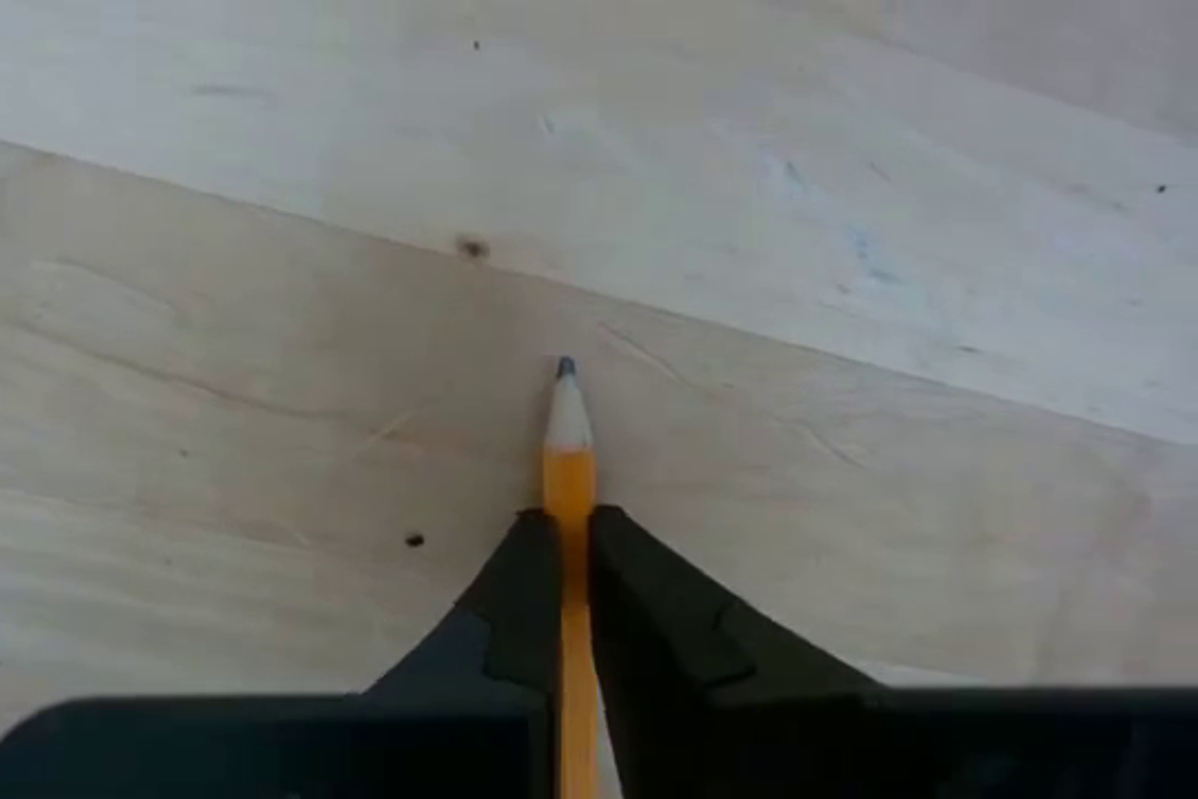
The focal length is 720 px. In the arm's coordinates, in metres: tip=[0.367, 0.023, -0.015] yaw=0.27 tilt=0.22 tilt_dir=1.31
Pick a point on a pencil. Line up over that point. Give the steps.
Pencil: at (566, 433)
Spot straight below the gripper: (562, 532)
Error right in the picture ≈ -0.002 m
Error up in the picture ≈ 0.017 m
Picture right, in the arm's axes = (cos(yaw), sin(yaw)) = (cos(0.27), sin(0.27)) = (0.964, 0.267)
Picture up, in the arm's axes = (-sin(yaw), cos(yaw)) = (-0.267, 0.964)
Move = error right × picture right + error up × picture up = -0.002 × (0.964, 0.267) + 0.017 × (-0.267, 0.964) = (-0.006, 0.016) m
Target = tip + move = (0.367, 0.023) + (-0.006, 0.016) = (0.361, 0.039) m
Length of the move = √((-0.006)² + 0.016²) = 0.017 m
Lined up before the move (within 0.02 m)? 0.017 < 0.02, so yes
